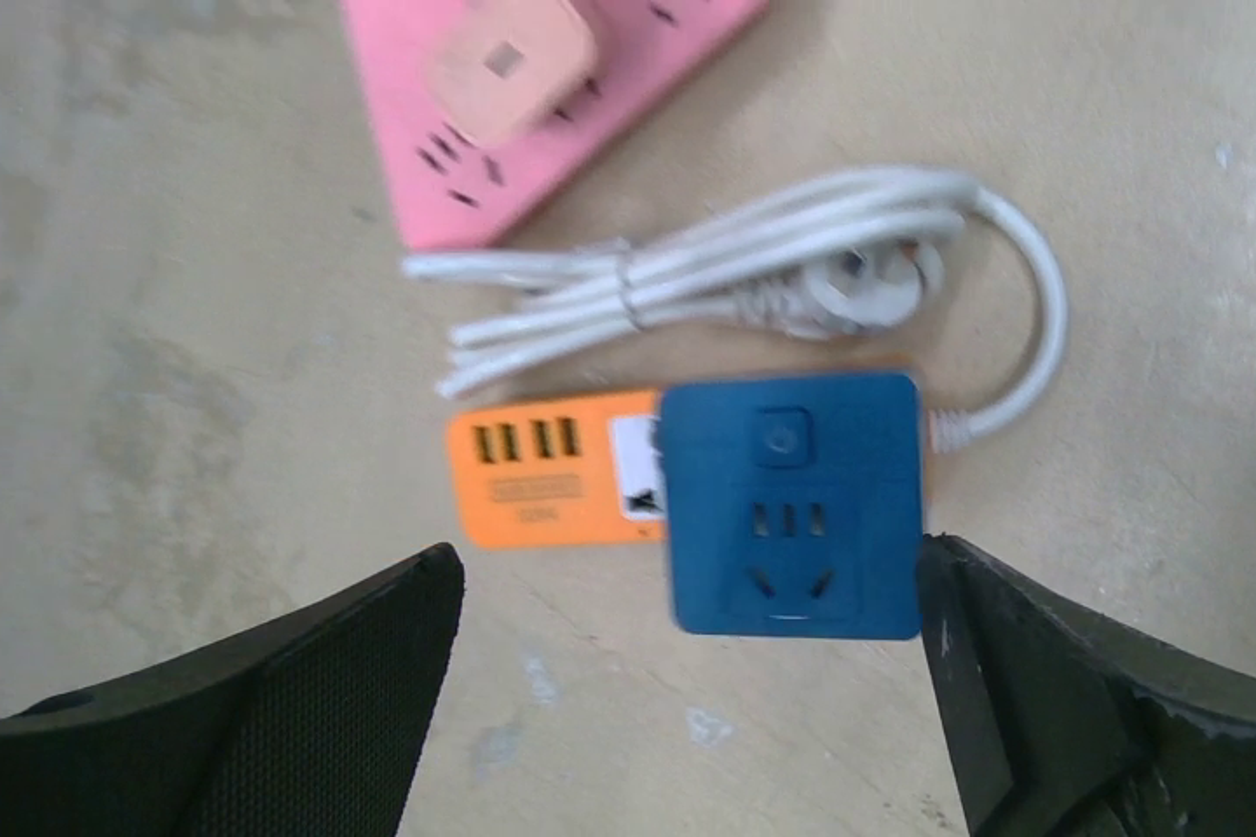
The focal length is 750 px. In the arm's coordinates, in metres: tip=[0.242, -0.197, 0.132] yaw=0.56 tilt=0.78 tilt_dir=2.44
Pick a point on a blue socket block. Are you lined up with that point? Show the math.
Blue socket block: at (791, 506)
Going straight down, the gripper lands at: (732, 522)
Error right in the image ≈ 0.013 m
Error up in the image ≈ 0.005 m
Image right, in the arm's axes = (cos(yaw), sin(yaw)) = (cos(0.56), sin(0.56)) = (0.847, 0.531)
Image up, in the arm's axes = (-sin(yaw), cos(yaw)) = (-0.531, 0.847)
Move = error right * image right + error up * image up = 0.013 * (0.847, 0.531) + 0.005 * (-0.531, 0.847) = (0.008, 0.011) m
New position = tip + move = (0.242, -0.197) + (0.008, 0.011) = (0.250, -0.186) m
Length of the move = sqrt(0.008^2 + 0.011^2) = 0.014 m
Lined up (within 0.02 m)? 0.014 < 0.02, so yes
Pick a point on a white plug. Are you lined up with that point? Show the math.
White plug: at (855, 290)
Going straight down, the gripper lands at: (732, 522)
Error right in the image ≈ 0.020 m
Error up in the image ≈ 0.056 m
Image right, in the arm's axes = (cos(yaw), sin(yaw)) = (cos(0.56), sin(0.56)) = (0.847, 0.531)
Image up, in the arm's axes = (-sin(yaw), cos(yaw)) = (-0.531, 0.847)
Move = error right * image right + error up * image up = 0.020 * (0.847, 0.531) + 0.056 * (-0.531, 0.847) = (-0.013, 0.058) m
New position = tip + move = (0.242, -0.197) + (-0.013, 0.058) = (0.229, -0.139) m
Length of the move = sqrt((-0.013)^2 + 0.058^2) = 0.059 m
Lined up (within 0.02 m)? 0.059 >= 0.02, so no
